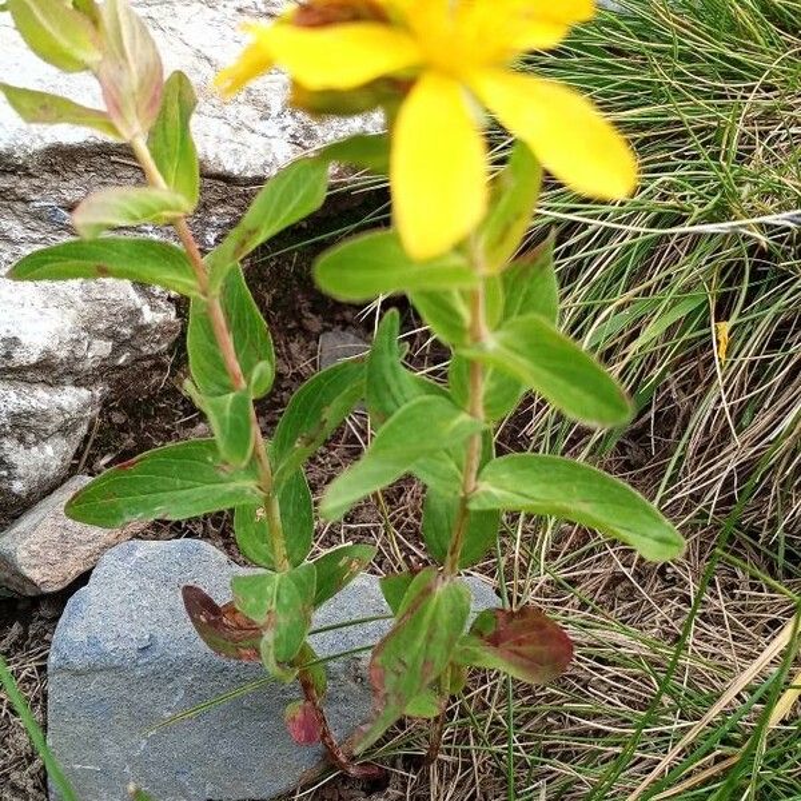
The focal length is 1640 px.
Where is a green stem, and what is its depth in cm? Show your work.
Pixel: (470, 459)
Opposite edges: (434, 760), (478, 255)
Apparent span = sqrt((478 - 434)**2 + (760 - 255)**2) = 507 px
Real span ~ 7.3 cm
Depth = focal length * real span / apparent span = 1640 * 7.3 / 507 = 23.6 cm
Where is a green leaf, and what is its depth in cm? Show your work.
Pixel: (577, 499)
Opposite edges: (483, 470), (681, 537)
Apparent span = sqrt((681 - 483)**2 + (537 - 470)**2) = 209 px
Real span ~ 3.0 cm
Depth = focal length * real span / apparent span = 1640 * 3.0 / 209 = 23.5 cm
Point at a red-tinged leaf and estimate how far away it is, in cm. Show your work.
Pixel: (415, 648)
Opposite edges: (359, 750), (451, 578)
Apparent span = sqrt((451 - 359)**2 + (750 - 578)**2) = 195 px
Real span ~ 3.0 cm
Depth = focal length * real span / apparent span = 1640 * 3.0 / 195 = 25.2 cm
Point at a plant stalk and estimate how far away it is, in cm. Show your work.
Pixel: (259, 447)
Opposite edges: (142, 138), (350, 773)
Apparent span = sqrt((350 - 142)**2 + (773 - 138)**2) = 668 px
Real span ~ 10.0 cm
Depth = focal length * real span / apparent span = 1640 * 10.0 / 668 = 24.6 cm
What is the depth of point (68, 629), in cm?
31.8
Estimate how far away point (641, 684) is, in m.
0.327
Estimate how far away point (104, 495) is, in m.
0.259
